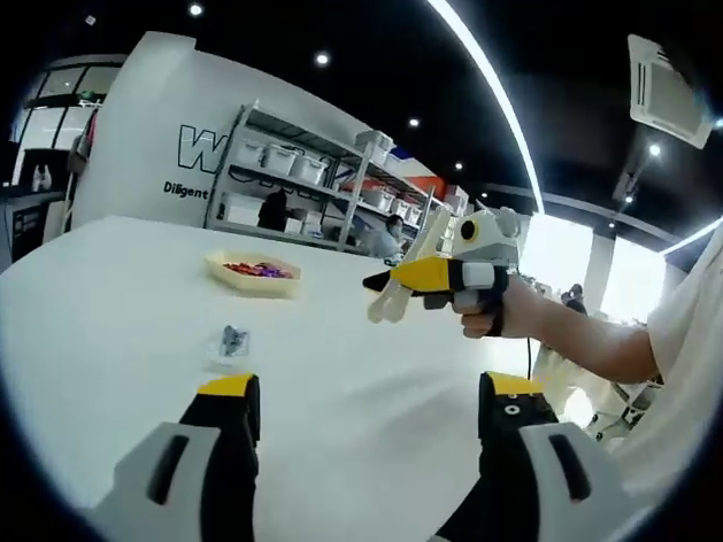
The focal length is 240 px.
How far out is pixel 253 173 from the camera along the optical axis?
2.270 metres

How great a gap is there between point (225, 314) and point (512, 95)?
3116mm

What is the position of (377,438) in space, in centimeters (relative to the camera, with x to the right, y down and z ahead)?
(1.2, 13.1, 15.8)

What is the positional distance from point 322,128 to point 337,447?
3.407 m

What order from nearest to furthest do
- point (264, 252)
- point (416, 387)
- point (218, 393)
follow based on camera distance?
point (218, 393), point (416, 387), point (264, 252)

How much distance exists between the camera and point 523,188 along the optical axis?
4.209m

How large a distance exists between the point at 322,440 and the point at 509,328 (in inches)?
9.65

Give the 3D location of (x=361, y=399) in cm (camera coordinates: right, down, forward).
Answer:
(-0.1, 12.0, 20.5)

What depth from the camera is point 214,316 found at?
10.58 inches

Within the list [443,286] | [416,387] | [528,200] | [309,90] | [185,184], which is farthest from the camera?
[528,200]

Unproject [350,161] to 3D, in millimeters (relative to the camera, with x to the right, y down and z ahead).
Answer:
(-160, -1476, 3034)

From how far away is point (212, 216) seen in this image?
1805mm

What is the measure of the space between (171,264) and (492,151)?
171.55 inches

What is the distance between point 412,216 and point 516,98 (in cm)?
233.5

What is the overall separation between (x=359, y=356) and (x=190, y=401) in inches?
8.04

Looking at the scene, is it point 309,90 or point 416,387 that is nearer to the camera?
point 416,387

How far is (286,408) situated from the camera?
0.546 ft

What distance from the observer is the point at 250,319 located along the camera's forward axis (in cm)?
29.7

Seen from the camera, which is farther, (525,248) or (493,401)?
(525,248)

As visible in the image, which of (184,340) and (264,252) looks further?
(264,252)

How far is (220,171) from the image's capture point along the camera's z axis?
212.9cm

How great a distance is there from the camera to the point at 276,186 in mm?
2658

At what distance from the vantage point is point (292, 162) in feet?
6.926
